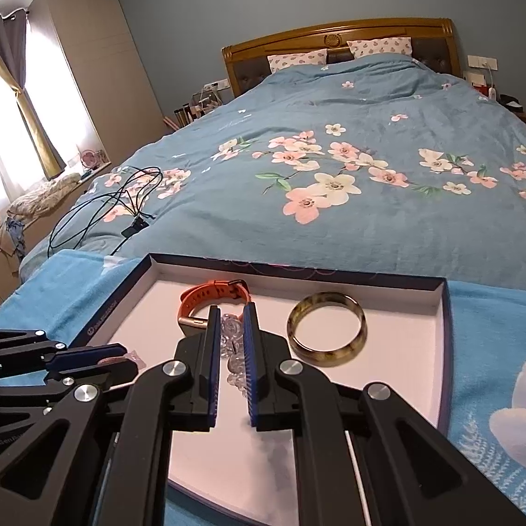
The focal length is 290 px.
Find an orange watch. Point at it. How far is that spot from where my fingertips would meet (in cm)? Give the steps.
Where the fingertips would meet: at (231, 322), depth ≈ 12.9 cm
Orange watch: at (198, 296), depth ≈ 26.6 cm
Ahead = object depth - fingertip depth = 26.6 - 12.9 = 13.7 cm
Right of the fingertips ≈ -3.0 cm
Down from the fingertips ≈ 1.3 cm
Total distance = √(ahead² + right² + down²) = √(13.7² + (-3.0)² + 1.3²) = 14.1 cm
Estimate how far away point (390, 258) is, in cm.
33.9
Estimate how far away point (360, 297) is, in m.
0.210
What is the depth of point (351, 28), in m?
1.390
